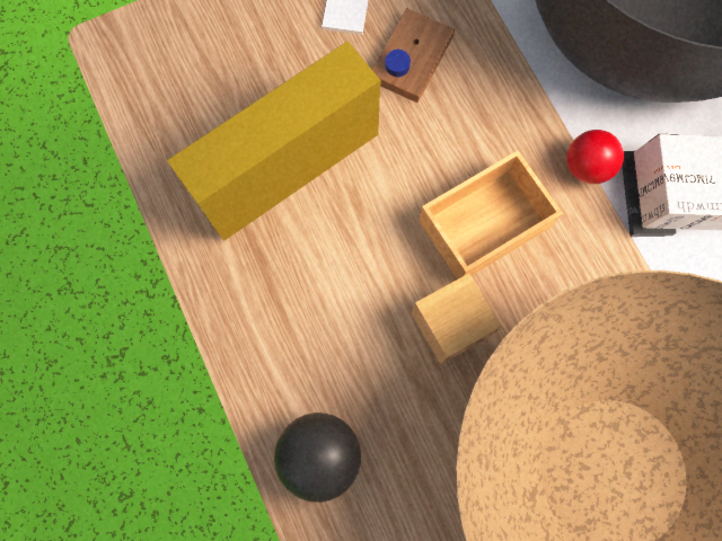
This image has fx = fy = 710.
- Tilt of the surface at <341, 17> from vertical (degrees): 90
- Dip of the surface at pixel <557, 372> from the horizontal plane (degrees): 49
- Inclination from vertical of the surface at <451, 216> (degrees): 90
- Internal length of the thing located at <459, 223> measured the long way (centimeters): 7.5
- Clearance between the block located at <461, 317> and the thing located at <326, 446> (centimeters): 7.7
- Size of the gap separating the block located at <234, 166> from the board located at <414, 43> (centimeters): 2.2
